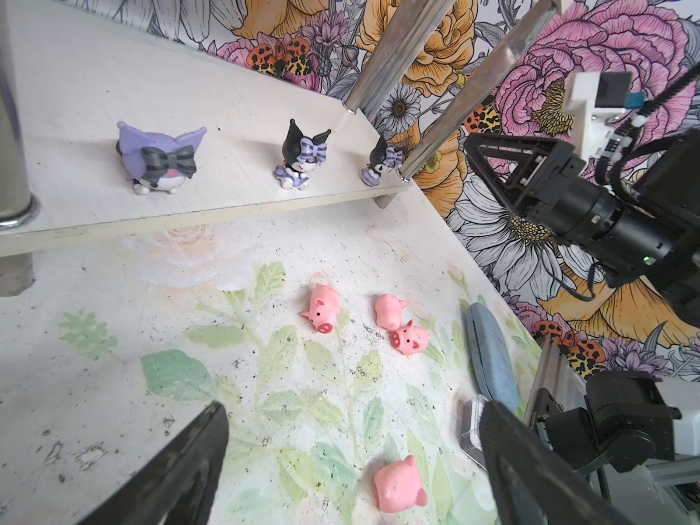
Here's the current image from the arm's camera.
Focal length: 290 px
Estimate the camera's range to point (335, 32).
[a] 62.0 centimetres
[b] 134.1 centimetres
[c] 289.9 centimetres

[a]

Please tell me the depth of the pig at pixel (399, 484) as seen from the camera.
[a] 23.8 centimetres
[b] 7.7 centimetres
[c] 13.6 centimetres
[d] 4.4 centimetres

[a]

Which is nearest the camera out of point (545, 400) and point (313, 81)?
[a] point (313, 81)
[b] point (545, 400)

[b]

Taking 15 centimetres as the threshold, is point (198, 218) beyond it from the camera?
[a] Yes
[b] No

[a]

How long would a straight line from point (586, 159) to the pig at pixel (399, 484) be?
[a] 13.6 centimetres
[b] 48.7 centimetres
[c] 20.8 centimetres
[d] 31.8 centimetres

[d]

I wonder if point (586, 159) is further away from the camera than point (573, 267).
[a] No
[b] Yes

[a]

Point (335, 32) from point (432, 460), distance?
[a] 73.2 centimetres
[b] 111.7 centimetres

[a]

